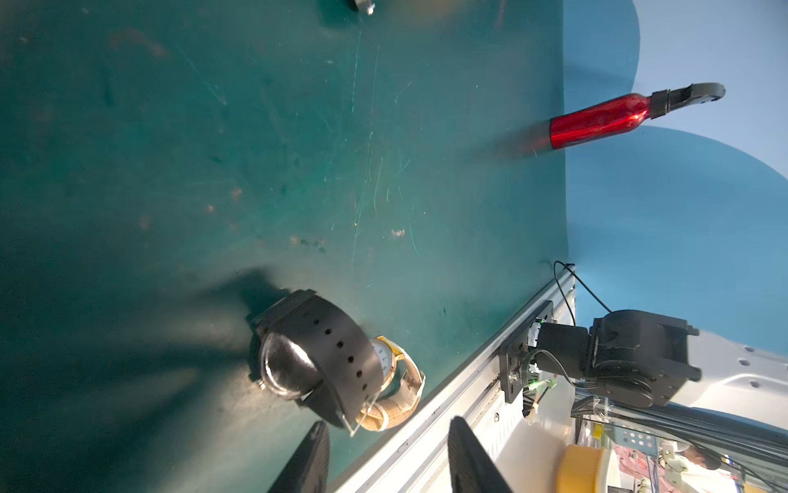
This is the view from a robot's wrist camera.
### Camera distance of the beige watch?
17.2cm.

